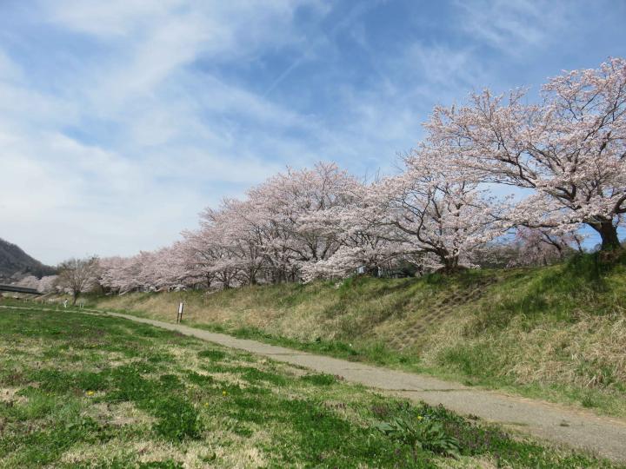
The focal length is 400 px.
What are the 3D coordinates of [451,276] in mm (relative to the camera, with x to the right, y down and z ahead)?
(6078, 1848, 17484)

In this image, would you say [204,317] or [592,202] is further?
[204,317]

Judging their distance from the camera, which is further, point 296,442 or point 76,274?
point 76,274

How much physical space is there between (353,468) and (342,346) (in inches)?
434

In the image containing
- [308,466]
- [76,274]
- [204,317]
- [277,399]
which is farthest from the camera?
[76,274]

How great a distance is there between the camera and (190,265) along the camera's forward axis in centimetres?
4569

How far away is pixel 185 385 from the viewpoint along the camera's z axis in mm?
7250

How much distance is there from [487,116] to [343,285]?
11985 mm

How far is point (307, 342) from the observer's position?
16844 mm

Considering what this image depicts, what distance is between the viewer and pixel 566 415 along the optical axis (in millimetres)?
6848

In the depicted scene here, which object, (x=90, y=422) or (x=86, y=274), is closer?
(x=90, y=422)

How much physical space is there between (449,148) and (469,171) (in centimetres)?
147

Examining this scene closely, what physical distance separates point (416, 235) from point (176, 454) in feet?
49.4

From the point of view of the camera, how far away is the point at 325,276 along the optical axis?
2642 cm

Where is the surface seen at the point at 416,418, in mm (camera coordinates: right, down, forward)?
(1472, 2605, 5652)

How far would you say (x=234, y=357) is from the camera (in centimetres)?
1171

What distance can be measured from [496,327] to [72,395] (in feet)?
35.4

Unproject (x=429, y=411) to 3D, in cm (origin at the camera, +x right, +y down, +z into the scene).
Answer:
(177, 270, 608)

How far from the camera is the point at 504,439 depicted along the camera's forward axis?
4.96m

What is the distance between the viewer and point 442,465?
4129 millimetres

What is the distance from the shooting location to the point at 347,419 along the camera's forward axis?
222 inches

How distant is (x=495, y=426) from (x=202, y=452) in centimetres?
417

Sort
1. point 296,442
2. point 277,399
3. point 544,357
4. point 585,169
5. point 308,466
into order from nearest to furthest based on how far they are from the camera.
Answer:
point 308,466 → point 296,442 → point 277,399 → point 544,357 → point 585,169
